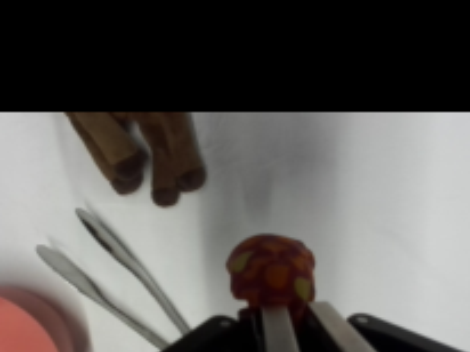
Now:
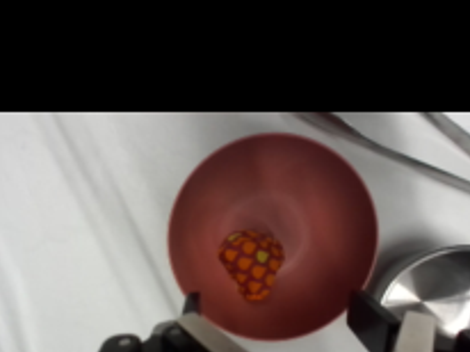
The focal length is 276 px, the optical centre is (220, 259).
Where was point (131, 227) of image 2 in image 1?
out of view
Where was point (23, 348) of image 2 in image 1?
out of view
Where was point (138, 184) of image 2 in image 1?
out of view
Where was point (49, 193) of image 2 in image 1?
out of view
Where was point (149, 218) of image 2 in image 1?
out of view
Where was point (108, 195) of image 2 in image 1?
out of view
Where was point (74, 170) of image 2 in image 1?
out of view
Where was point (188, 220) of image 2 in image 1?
out of view
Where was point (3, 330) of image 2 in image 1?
out of view
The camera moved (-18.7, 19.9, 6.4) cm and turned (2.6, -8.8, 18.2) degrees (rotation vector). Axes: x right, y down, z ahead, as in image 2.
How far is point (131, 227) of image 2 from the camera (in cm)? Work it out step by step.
Same point in image 1: out of view, so can't triangulate
Depth ~ 30.0 cm
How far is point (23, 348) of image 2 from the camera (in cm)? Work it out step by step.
Same point in image 1: out of view, so can't triangulate
Depth ~ 34.2 cm
